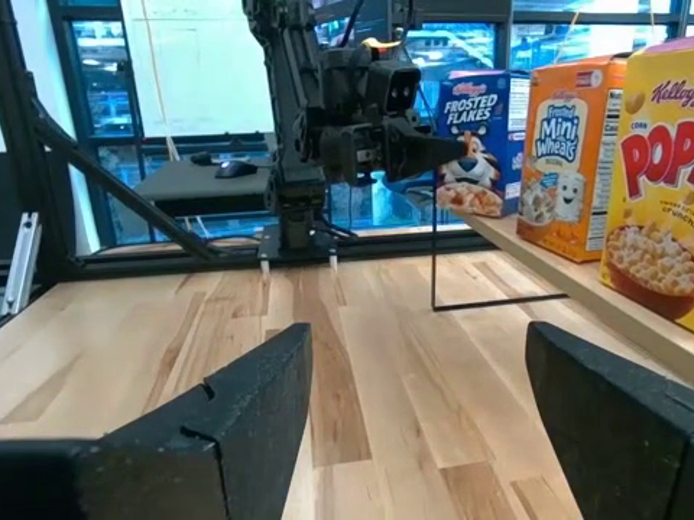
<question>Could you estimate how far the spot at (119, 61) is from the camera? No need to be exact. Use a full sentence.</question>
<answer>The range from the camera to the spot at (119, 61) is 342 cm.</answer>
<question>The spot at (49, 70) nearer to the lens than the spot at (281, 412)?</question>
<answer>nope</answer>
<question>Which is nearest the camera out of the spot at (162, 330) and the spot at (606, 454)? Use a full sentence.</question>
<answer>In the comparison between the spot at (162, 330) and the spot at (606, 454), the closer to the camera is the spot at (606, 454).</answer>
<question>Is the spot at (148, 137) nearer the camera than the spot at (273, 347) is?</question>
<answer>nope</answer>
